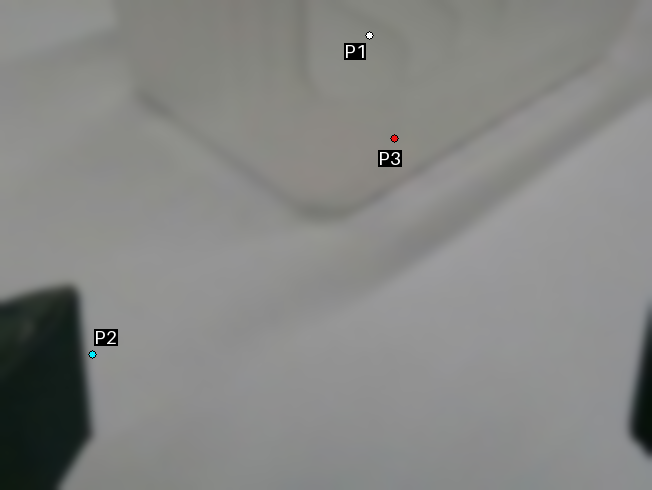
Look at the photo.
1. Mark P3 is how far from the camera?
23.7 centimetres
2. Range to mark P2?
19.5 centimetres
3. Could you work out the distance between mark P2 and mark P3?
12.2 centimetres
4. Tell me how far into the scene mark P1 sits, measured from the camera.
31.3 centimetres
